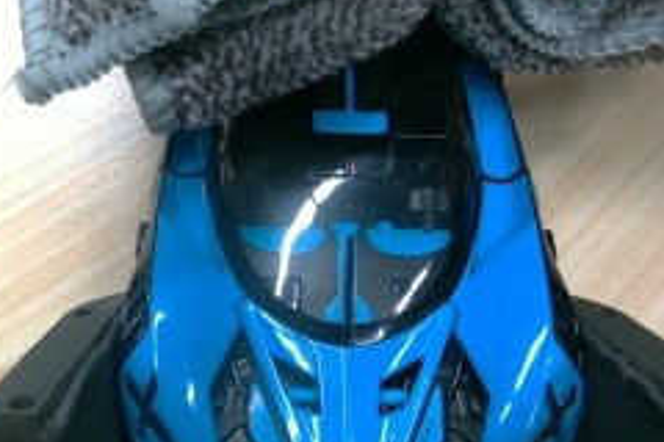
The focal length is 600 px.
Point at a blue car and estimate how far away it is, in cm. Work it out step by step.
Pixel: (355, 385)
Edge pixels: (123, 405), (555, 269)
Apparent size = sqrt((555 - 123)^2 + (405 - 269)^2) = 453 px
True size: about 6.0 cm
Depth = focal length * true size / apparent size = 600 * 6.0 / 453 = 7.9 cm
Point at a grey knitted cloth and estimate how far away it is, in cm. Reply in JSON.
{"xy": [225, 34], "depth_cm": 8.1}
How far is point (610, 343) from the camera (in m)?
0.074
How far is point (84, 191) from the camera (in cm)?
13.1
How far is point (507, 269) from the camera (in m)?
0.081
